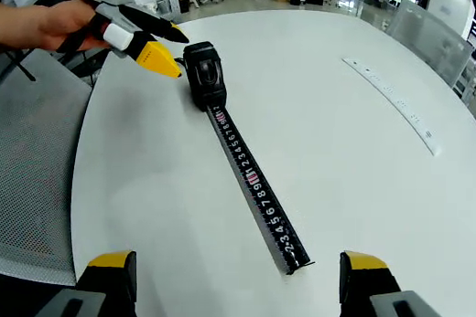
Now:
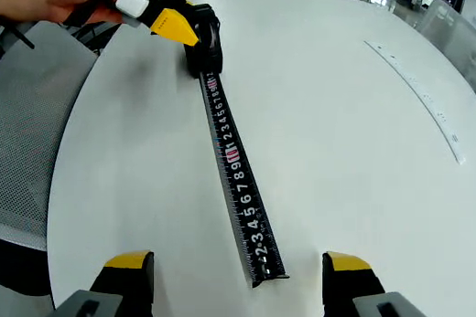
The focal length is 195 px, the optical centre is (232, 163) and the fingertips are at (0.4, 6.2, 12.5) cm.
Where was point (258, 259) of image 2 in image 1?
[288, 254]
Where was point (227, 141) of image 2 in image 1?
[246, 167]
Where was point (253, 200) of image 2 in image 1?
[276, 211]
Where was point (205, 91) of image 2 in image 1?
[216, 124]
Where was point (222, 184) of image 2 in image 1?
[248, 202]
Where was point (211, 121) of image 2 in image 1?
[228, 151]
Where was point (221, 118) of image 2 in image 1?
[236, 148]
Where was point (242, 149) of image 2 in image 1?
[260, 173]
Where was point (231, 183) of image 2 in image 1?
[256, 200]
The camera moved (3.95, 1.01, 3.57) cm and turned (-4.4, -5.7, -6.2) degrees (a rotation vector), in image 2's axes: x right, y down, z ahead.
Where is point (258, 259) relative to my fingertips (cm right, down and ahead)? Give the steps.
In image 1: (288, 254)
Lens distortion: too large to triangulate
Estimated depth ≈ 11.8 cm
Right of the camera ≈ 1.7 cm
Down from the camera ≈ 6.4 cm
From the fingertips = (right, down, depth) - fingertips = (1.7, 6.4, 11.8) - (0.4, 6.2, 12.5) = (1.3, 0.2, -0.7) cm
Would the fingertips close on that exact spot? yes
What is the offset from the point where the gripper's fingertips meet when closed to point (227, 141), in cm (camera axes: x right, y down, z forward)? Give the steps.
In image 1: (246, 167)
Lens distortion: small
Corrected for the turn = (246, 167) rotated by (4.4, 5.7, 6.2) degrees = (266, 155)
Parallax in x = 266 - 227 = 39 px
Pixels from centre = 266 - 232 = 34 px
Depth = (focal length × move right - pixels from centre × move ahead) / parallax = (195 × 3.95 - 34 × 3.57) / 39 = (770.25 - 121.38) / 39 = 648.87 / 39 = 16.6 cm
Right of the camera = (x - centre x) × depth / focal length = (227 - 232) × 16.6 / 195 = -0.4 cm
Down from the camera = (y - centre y) × depth / focal length = (141 - 163) × 16.6 / 195 = -1.9 cm
From the fingertips = (right, down, depth) - fingertips = (-0.4, -1.9, 16.6) - (0.4, 6.2, 12.5) = (-0.8, -8.1, 4.1) cm
Would the fingertips close on that exact spot? no
